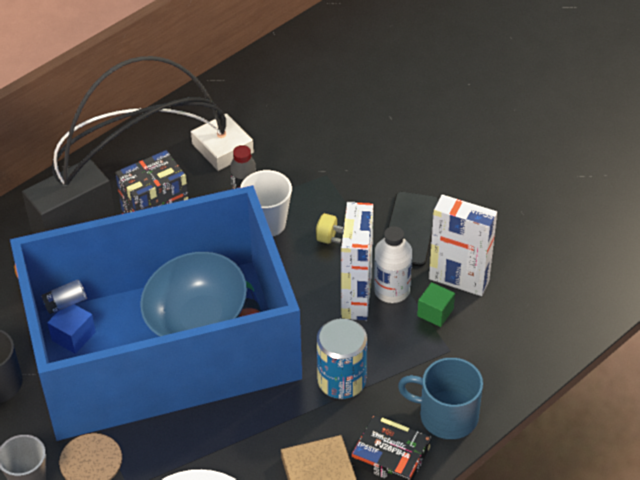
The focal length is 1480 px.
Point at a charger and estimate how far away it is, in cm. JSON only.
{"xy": [328, 229], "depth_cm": 241.4}
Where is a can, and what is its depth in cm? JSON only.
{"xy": [341, 358], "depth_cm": 215.9}
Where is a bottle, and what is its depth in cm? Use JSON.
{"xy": [392, 266], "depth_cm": 229.3}
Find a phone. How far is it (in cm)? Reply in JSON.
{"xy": [415, 222], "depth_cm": 246.2}
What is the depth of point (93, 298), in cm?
236.8
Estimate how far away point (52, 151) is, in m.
2.55
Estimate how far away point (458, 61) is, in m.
2.73
